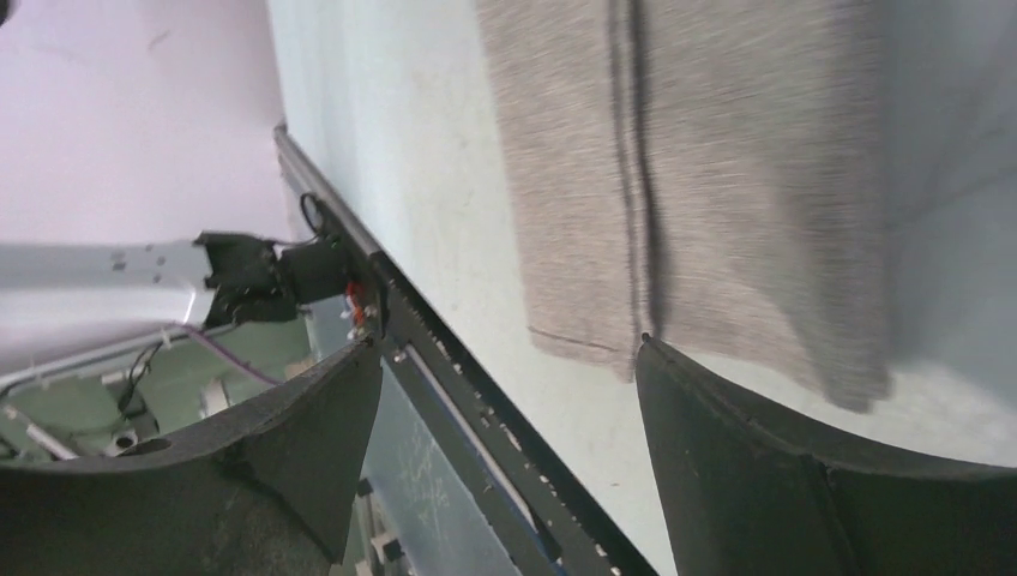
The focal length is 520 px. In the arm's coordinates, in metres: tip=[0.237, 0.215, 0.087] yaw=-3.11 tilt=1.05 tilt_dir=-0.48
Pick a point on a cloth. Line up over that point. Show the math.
Cloth: pixel (690, 108)
Going straight down, the gripper lands at: (688, 282)
Error right in the image: about -0.008 m
Error up in the image: about 0.060 m
Image right, in the arm's axes = (cos(yaw), sin(yaw)) = (cos(-3.11), sin(-3.11)) = (-1.000, -0.032)
Image up, in the arm's axes = (-sin(yaw), cos(yaw)) = (0.032, -1.000)
Move = error right * image right + error up * image up = -0.008 * (-1.000, -0.032) + 0.060 * (0.032, -1.000) = (0.010, -0.060) m
Goal = tip + move = (0.237, 0.215) + (0.010, -0.060) = (0.247, 0.155) m
Length of the move = sqrt(0.010^2 + (-0.060)^2) = 0.061 m
Lined up before moving (within 0.02 m)? 0.061 >= 0.02, so no
